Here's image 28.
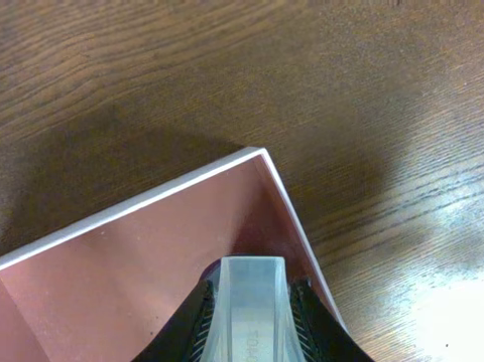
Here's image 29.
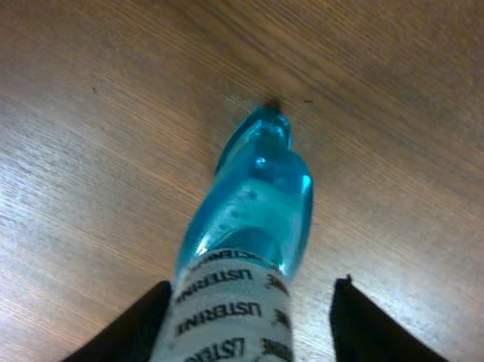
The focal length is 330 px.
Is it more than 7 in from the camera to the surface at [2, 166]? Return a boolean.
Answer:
true
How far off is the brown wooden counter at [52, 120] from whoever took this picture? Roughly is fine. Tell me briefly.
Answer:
9 in, roughly.
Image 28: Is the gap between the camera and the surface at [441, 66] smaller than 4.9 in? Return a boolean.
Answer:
false
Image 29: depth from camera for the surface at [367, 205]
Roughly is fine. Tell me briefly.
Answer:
About 9 in.
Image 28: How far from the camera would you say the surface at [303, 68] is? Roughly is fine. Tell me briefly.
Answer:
It's about 9 in away.
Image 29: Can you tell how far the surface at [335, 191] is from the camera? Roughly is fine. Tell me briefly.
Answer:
The depth is 9 in.
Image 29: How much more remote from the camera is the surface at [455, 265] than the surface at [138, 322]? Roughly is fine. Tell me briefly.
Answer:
Roughly 7 in farther from the camera.
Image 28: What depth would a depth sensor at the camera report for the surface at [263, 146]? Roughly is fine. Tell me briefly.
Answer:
Close to 9 in.
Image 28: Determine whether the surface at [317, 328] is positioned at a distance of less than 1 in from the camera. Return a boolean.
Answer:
false
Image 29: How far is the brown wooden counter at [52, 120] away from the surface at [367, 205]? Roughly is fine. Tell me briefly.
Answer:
approx 9 in
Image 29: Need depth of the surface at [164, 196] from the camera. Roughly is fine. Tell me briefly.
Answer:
Roughly 9 in from the viewpoint.
